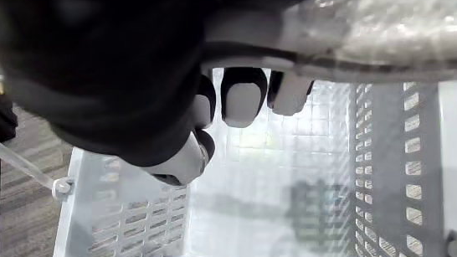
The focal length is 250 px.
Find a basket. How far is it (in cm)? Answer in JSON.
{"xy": [310, 213], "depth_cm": 31.0}
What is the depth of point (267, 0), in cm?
6.3
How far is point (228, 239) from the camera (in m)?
0.333
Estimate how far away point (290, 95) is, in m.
0.102
